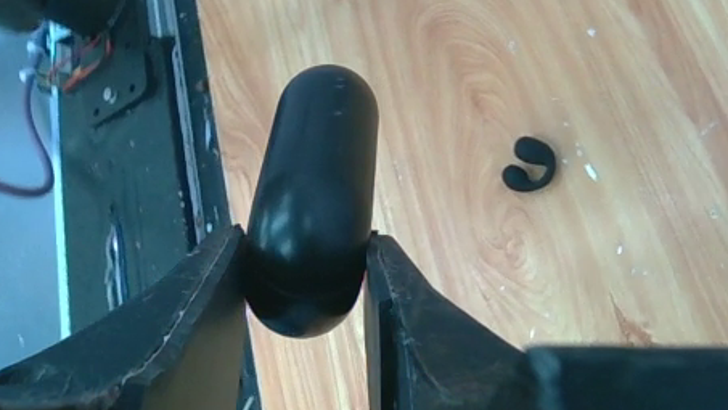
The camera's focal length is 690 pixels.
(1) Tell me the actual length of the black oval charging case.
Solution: ~0.060 meters
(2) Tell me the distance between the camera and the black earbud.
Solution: ~0.327 meters
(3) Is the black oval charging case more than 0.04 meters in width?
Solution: No
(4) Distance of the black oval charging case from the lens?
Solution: ~0.131 meters
